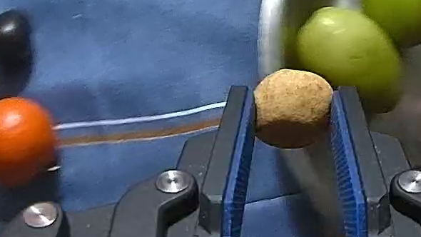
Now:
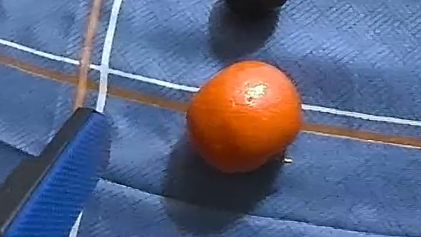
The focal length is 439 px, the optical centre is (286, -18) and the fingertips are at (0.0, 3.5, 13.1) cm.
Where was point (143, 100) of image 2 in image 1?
out of view
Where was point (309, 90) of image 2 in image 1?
[63, 112]
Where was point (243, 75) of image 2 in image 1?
out of view
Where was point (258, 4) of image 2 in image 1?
[13, 55]
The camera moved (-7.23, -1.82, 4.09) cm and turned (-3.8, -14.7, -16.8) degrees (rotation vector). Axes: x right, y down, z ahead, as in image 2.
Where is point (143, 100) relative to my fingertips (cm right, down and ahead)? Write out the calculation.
In image 1: out of view, so can't triangulate
Estimated depth ≈ 15.7 cm
Right of the camera ≈ -5.4 cm
Down from the camera ≈ 4.5 cm
From the fingertips = (right, down, depth) − fingertips = (-5.4, 4.5, 15.7) − (0.0, 3.5, 13.1) = (-5.4, 1.0, 2.6) cm
Is that point where the fingertips would close? no
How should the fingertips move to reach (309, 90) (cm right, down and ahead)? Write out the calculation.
In image 1: (63, 112)
Lens distortion: too large to triangulate
Estimated depth ≈ 15.9 cm
Right of the camera = (x − centre x) × depth / focal length = (309 − 286) × 15.9 / 439 = 0.8 cm
Down from the camera = (y − centre y) × depth / focal length = (90 − (-18)) × 15.9 / 439 = 3.9 cm
From the fingertips = (right, down, depth) − fingertips = (0.8, 3.9, 15.9) − (0.0, 3.5, 13.1) = (0.8, 0.4, 2.8) cm
Is that point where the fingertips would close? no
